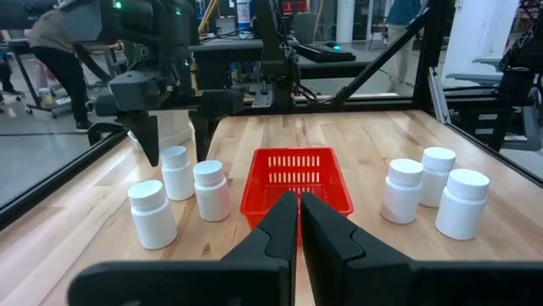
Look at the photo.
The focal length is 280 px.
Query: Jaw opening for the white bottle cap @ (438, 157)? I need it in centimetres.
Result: about 3.0 centimeters
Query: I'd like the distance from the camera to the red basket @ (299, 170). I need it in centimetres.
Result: about 35.9 centimeters
